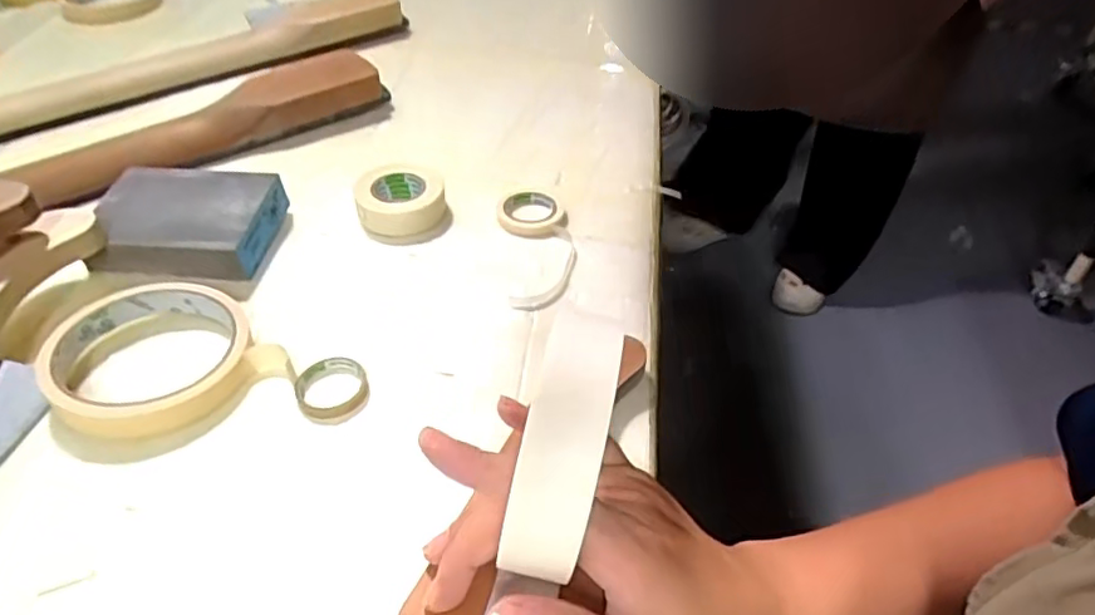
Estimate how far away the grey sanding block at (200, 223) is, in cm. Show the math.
Opposite edges: (94, 209), (285, 220)
True span ≈ 11.4 cm
Span in pixels = √((285 − 94)² + (220 − 209)²) = 191 px
Focal length ≈ 700 px
Distance from the camera = focal length × true span / span in pixels = 700 × 11.4 / 191 = 41.8 cm
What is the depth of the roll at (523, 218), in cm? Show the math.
Opposite edges: (496, 214), (566, 214)
True span ≈ 4.5 cm
Span in pixels = 566 − 496 = 70 px
Distance from the camera = focal length × true span / span in pixels = 700 × 4.5 / 70 = 45.0 cm
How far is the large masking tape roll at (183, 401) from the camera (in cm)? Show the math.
Opposite edges: (50, 406), (245, 314)
True span ≈ 10.6 cm
Span in pixels = √((245 − 50)² + (406 − 314)²) = 216 px
Distance from the camera = focal length × true span / span in pixels = 700 × 10.6 / 216 = 34.4 cm
